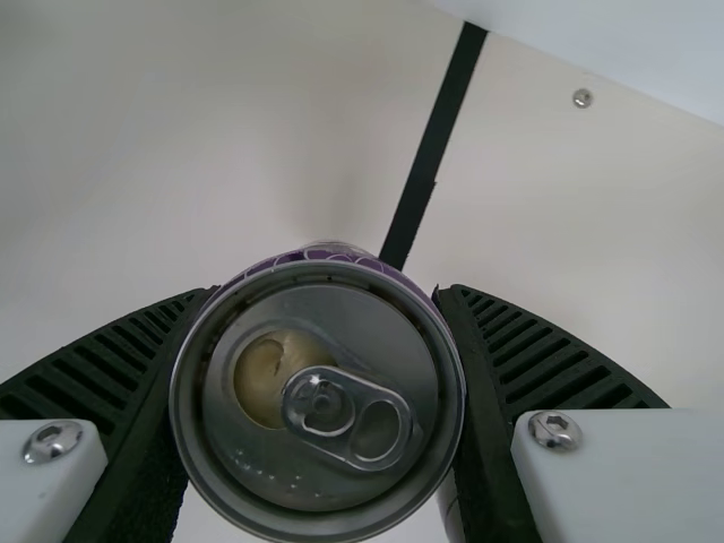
pixel x=232, y=513 vs pixel x=33, y=102 farther ... pixel x=33, y=102
pixel x=80, y=141 vs pixel x=427, y=454 farther ... pixel x=80, y=141
pixel x=528, y=330 vs pixel x=113, y=431 farther ... pixel x=528, y=330
viewer distance to pixel x=291, y=268 ... 8.7 centimetres
distance from pixel x=427, y=454 to pixel x=113, y=431 ... 5.6 centimetres
Distance (pixel x=528, y=330, pixel x=232, y=513) ... 6.8 centimetres
